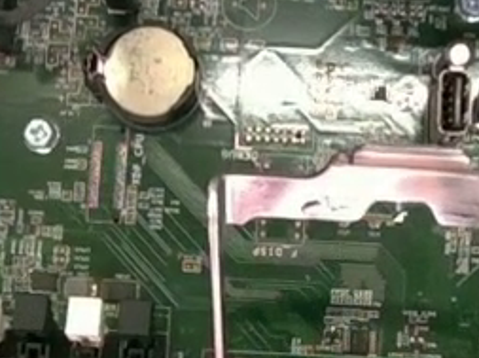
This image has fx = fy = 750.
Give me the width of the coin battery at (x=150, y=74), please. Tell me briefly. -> Close to 2.2 centimeters.
